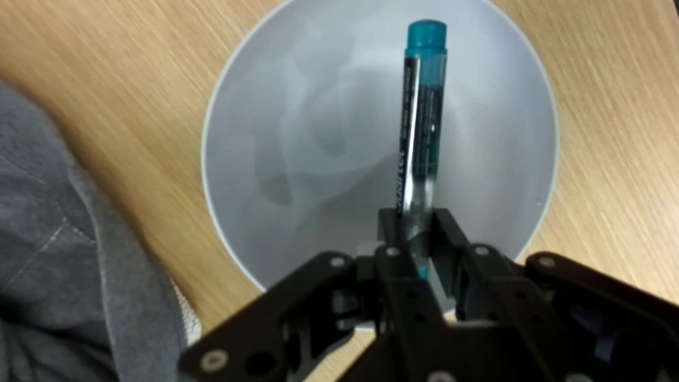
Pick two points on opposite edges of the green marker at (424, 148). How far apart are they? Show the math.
Physical size: about 1.5 cm
Edge pixels: (399, 147), (439, 150)
Apparent size = sqrt((439 - 399)^2 + (150 - 147)^2) = 40 px
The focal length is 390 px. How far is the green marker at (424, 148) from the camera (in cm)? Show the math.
Depth = focal length * physical size / apparent size = 390 * 1.5 / 40 = 14.6 cm
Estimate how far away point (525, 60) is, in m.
0.183
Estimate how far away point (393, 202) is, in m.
0.246
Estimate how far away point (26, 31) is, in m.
0.206
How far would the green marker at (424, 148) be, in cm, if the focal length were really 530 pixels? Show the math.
Depth = focal length * physical size / apparent size = 530 * 1.5 / 40 = 19.9 cm
